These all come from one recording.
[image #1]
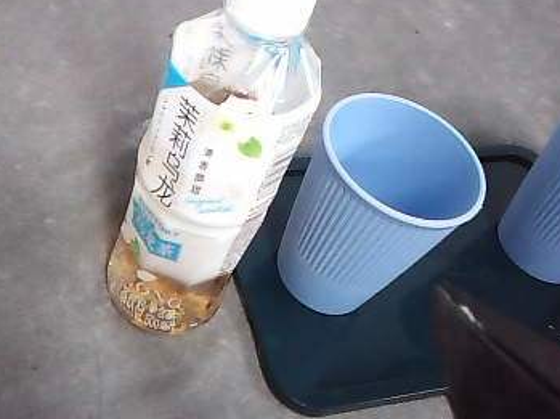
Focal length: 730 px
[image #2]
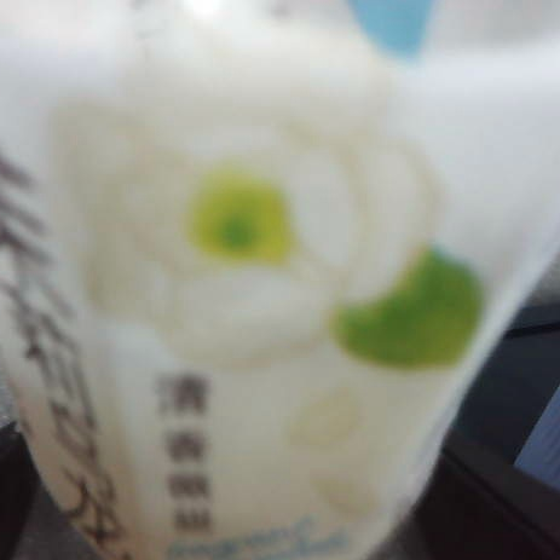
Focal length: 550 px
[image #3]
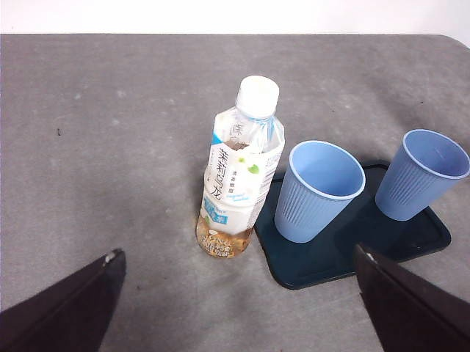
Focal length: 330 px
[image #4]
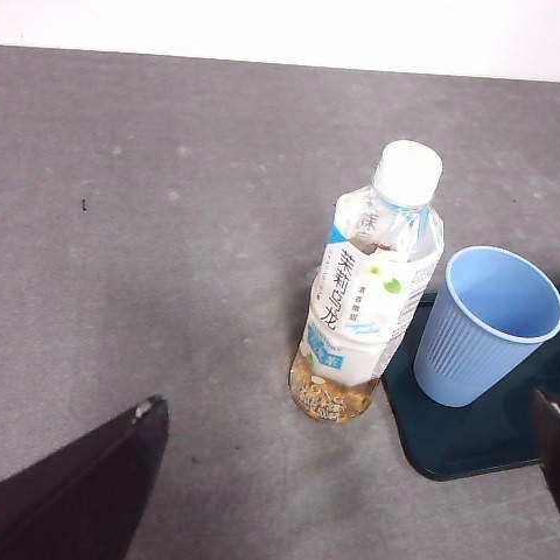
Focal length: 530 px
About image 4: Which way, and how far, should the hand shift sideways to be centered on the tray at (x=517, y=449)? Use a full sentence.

Measured sideways from the fingers, the position of the tray at (x=517, y=449) is 12.3 cm to the right.

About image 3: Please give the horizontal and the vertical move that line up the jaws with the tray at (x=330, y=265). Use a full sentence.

Aligning the claw with the tray at (x=330, y=265) in the gripper's frame takes 10.6 cm to the right and 16.6 cm down.

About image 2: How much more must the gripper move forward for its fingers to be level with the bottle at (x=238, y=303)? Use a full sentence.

For the fingertips to be even with the bottle at (x=238, y=303), the arm must advance 6.3 cm.

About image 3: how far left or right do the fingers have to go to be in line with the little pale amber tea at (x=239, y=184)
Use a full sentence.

The side offset from the fingertips to the little pale amber tea at (x=239, y=184) works out to 0.2 cm to the left.

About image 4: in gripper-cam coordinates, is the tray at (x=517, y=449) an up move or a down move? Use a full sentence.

In the wrist camera image, pointing straight at the tray at (x=517, y=449) requires the gripper to move down.

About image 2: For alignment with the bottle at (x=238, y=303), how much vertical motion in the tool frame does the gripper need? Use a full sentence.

Viewed through the wrist-mounted camera, the bottle at (x=238, y=303) is displaced vertically from the gripper's boresight by 0.4 cm up.

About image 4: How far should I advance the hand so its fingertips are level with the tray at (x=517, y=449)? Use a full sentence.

Measured along the approach axis, the fingertips are short of the tray at (x=517, y=449) by 22.2 cm.

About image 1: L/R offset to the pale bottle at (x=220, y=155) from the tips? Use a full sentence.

The left/right gap between the gripper fingers and the pale bottle at (x=220, y=155) measures 1.3 cm to the right.

